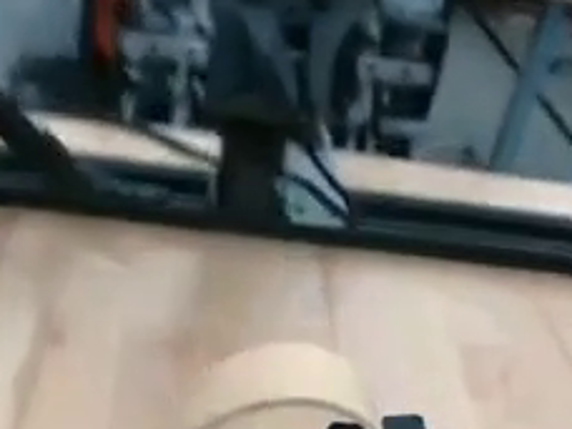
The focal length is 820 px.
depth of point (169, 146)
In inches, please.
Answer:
about 29.9 in
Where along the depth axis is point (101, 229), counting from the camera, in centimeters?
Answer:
about 64.1 cm
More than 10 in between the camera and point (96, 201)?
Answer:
yes
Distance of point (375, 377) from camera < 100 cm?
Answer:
yes
